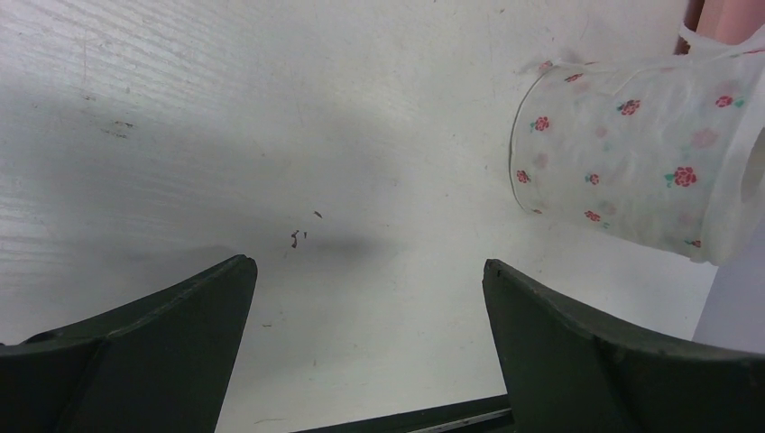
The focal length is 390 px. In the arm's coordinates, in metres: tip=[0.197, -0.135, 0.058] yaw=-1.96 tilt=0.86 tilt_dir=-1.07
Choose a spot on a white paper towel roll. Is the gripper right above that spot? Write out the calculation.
White paper towel roll: pixel (636, 133)
Going straight down, the gripper lands at: (308, 233)
Error right in the image ≈ 0.147 m
Error up in the image ≈ 0.048 m
Image right, in the arm's axes = (cos(yaw), sin(yaw)) = (cos(-1.96), sin(-1.96)) = (-0.379, -0.925)
Image up, in the arm's axes = (-sin(yaw), cos(yaw)) = (0.925, -0.379)
Move = error right * image right + error up * image up = 0.147 * (-0.379, -0.925) + 0.048 * (0.925, -0.379) = (-0.011, -0.154) m
New position = tip + move = (0.197, -0.135) + (-0.011, -0.154) = (0.186, -0.289) m
Length of the move = sqrt((-0.011)^2 + (-0.154)^2) = 0.154 m
Lined up (within 0.02 m)? 0.154 >= 0.02, so no
